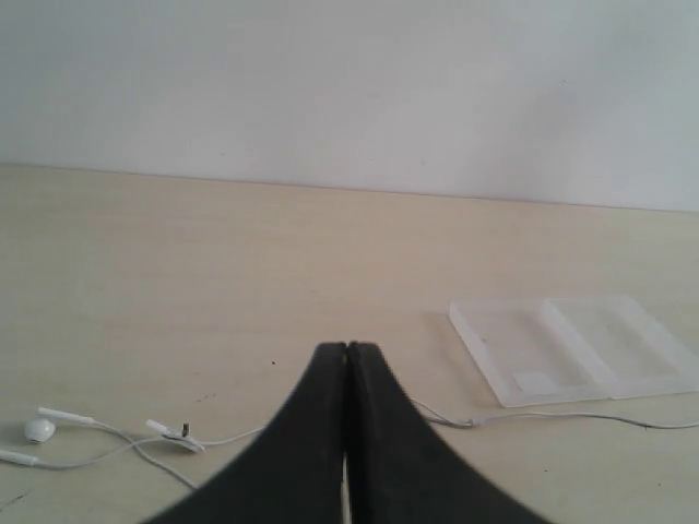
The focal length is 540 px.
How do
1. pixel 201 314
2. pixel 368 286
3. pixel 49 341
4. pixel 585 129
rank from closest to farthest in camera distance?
1. pixel 49 341
2. pixel 201 314
3. pixel 368 286
4. pixel 585 129

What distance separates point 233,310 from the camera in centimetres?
44.6

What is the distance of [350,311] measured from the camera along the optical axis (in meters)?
0.467

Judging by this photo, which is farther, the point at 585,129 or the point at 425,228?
the point at 585,129

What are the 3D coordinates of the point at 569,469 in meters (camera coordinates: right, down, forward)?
(0.145, 0.152, 0.354)

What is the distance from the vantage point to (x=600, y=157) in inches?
28.24

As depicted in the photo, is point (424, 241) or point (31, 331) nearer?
point (31, 331)

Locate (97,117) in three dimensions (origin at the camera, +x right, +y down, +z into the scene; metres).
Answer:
(-0.272, -0.131, 0.589)

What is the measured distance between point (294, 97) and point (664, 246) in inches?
19.03

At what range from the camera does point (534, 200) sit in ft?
2.424

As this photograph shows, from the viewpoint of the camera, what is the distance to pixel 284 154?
0.645 m

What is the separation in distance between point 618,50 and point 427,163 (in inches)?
10.09

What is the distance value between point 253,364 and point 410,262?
0.709 ft

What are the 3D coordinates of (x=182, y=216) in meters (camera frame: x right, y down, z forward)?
(-0.174, -0.022, 0.570)

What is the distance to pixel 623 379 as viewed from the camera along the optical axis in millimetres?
439

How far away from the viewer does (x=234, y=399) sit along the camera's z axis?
0.367 meters

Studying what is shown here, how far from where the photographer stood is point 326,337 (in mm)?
433

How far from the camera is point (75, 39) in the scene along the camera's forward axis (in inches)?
21.47

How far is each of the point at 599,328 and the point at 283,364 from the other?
29.5 cm

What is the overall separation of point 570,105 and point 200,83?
44.4 cm

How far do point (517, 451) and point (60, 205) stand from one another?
1.586 feet

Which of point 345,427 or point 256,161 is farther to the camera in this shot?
point 256,161

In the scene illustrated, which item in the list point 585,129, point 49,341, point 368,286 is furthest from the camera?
point 585,129
